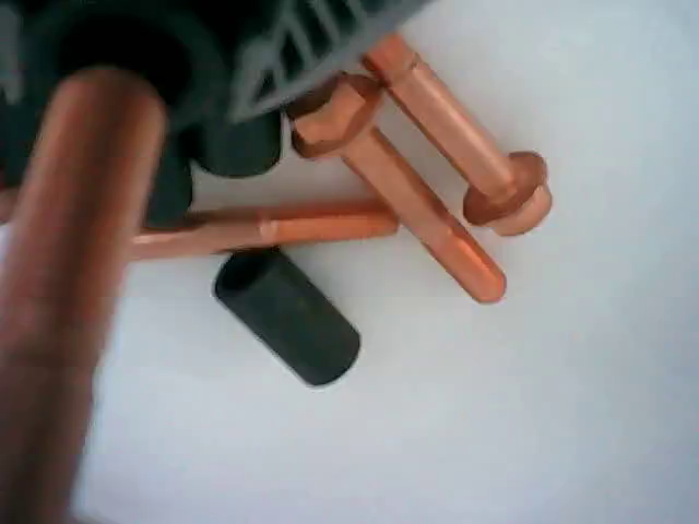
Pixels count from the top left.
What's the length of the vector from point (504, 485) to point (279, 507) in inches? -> 3.0
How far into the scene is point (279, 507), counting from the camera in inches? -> 6.5
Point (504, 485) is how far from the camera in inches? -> 6.7
